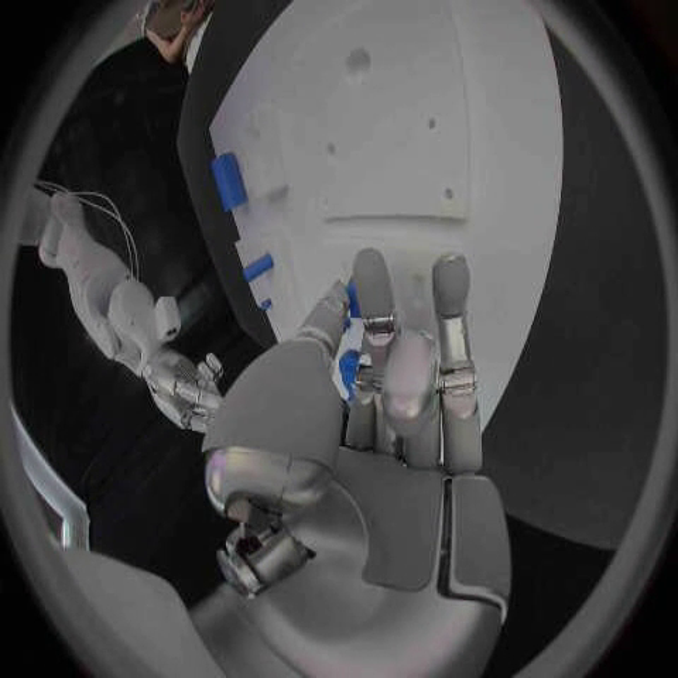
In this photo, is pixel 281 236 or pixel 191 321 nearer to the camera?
pixel 281 236

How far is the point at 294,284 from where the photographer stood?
226mm

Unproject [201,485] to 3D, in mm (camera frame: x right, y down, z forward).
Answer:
(-622, 513, 617)

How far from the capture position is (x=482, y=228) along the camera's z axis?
84mm

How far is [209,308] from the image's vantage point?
965mm

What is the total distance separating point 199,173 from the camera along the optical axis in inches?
11.25

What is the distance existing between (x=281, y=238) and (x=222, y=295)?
1033 mm

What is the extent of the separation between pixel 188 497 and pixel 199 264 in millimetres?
935

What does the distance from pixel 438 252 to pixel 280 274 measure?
0.601ft

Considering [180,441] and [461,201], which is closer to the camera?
[461,201]

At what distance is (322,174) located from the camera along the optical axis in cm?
12.7

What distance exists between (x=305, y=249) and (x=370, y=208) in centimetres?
9.0

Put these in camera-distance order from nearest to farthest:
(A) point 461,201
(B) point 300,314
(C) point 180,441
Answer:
(A) point 461,201 < (B) point 300,314 < (C) point 180,441

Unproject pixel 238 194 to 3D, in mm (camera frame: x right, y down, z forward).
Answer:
(-129, -144, 191)

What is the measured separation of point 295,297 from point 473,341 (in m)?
0.199

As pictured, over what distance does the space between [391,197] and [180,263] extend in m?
1.112

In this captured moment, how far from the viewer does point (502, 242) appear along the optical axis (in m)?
0.079

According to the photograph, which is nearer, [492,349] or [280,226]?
[492,349]

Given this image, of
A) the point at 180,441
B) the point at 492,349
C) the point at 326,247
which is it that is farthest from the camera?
the point at 180,441

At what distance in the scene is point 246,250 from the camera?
0.254 meters

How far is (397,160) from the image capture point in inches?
3.57

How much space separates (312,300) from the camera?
0.736ft

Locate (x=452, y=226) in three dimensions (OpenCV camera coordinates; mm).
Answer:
(65, -54, 95)
